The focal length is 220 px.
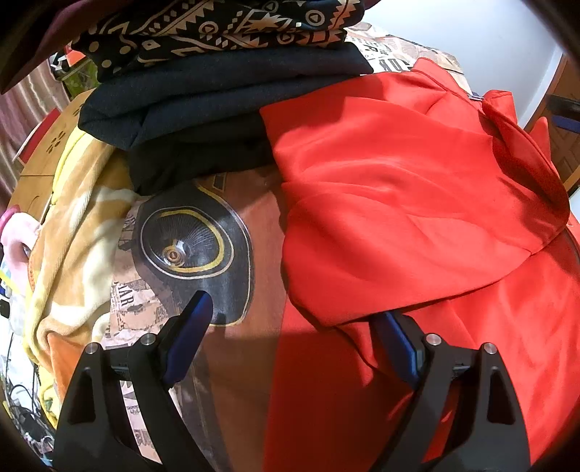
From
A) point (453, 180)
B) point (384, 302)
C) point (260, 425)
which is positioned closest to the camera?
point (384, 302)

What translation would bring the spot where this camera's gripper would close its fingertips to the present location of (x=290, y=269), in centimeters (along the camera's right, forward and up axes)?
(0.0, -1.3, 1.6)

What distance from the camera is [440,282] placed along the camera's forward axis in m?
0.089

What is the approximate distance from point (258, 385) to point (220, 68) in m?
0.212

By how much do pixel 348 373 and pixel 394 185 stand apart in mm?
109

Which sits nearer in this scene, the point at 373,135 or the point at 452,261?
the point at 452,261

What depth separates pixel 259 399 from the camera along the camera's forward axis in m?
0.120

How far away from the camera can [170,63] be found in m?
0.095

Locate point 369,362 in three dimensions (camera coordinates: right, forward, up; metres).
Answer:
(0.037, 0.089, -0.061)

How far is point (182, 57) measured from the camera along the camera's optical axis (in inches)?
3.75

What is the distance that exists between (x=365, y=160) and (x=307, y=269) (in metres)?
0.083

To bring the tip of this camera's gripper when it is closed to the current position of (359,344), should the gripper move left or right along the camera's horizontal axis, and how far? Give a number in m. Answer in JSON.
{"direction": "right", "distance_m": 0.033}

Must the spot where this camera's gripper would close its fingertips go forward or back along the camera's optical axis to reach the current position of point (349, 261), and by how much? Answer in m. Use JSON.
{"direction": "back", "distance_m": 0.030}

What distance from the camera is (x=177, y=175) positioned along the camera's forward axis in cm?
19.4

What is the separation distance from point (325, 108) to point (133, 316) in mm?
238

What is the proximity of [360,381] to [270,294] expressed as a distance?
0.090m

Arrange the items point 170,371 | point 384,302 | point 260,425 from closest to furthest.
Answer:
point 170,371
point 384,302
point 260,425

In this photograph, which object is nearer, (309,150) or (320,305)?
(320,305)

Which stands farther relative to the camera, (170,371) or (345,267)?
(345,267)

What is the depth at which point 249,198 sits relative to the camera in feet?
0.652

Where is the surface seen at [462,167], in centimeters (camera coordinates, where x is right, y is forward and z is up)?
(14.2, 13.9, 5.5)

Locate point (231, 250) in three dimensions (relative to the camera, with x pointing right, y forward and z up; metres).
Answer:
(-0.048, 0.175, -0.013)

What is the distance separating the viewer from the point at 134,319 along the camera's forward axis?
0.149 m

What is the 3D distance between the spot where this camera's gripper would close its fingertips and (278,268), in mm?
39

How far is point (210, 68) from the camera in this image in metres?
0.108

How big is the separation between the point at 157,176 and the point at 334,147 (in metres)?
0.168

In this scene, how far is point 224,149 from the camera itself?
0.185 metres
